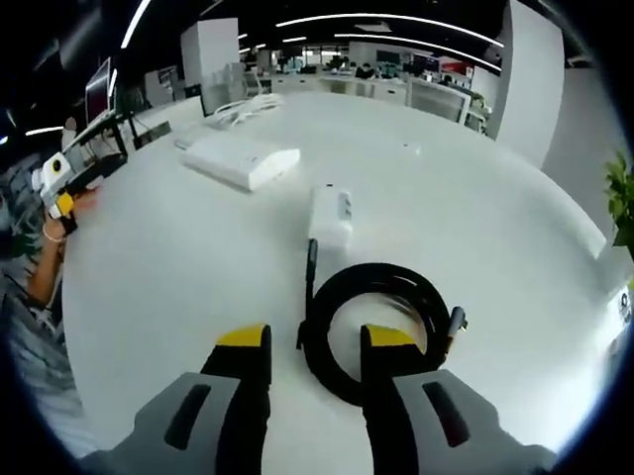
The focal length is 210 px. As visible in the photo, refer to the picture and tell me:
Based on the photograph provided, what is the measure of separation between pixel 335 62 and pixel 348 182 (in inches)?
211.81

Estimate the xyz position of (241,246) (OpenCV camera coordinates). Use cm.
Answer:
(-6.6, 1.0, 17.9)

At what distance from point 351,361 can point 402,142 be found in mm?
401

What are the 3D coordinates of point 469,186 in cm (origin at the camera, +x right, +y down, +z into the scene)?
(24.5, -7.9, 26.2)

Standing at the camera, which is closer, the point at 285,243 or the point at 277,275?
the point at 277,275

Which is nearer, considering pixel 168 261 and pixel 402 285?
pixel 402 285

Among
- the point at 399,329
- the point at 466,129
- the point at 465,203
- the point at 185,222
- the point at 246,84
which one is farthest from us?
the point at 246,84

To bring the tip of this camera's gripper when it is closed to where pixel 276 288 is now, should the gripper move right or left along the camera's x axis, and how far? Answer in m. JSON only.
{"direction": "left", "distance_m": 0.040}

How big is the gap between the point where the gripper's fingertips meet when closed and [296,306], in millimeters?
29

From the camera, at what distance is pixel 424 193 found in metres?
0.239

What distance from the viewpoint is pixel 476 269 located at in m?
0.157

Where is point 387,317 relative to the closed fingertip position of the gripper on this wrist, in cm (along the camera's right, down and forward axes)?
(4.0, 0.2, 0.6)

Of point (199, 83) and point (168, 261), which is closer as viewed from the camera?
point (168, 261)

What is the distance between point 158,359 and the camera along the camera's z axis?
0.333 feet

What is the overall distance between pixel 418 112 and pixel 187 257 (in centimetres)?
89.4

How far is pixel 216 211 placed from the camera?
0.215 m

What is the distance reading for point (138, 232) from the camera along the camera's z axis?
0.194 m

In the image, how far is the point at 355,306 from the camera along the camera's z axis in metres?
0.141

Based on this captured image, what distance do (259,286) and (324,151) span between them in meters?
0.243

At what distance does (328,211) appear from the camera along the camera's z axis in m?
0.153

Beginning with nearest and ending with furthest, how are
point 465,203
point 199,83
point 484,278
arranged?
point 484,278, point 465,203, point 199,83

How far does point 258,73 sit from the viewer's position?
265.2 centimetres

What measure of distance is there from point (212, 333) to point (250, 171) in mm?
175

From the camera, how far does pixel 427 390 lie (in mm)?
50

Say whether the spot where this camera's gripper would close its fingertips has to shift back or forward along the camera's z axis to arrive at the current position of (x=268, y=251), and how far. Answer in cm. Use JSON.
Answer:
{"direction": "forward", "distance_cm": 4.8}

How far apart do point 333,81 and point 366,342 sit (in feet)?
10.012

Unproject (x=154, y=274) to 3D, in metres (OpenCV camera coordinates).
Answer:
(-0.154, 0.037, 0.154)
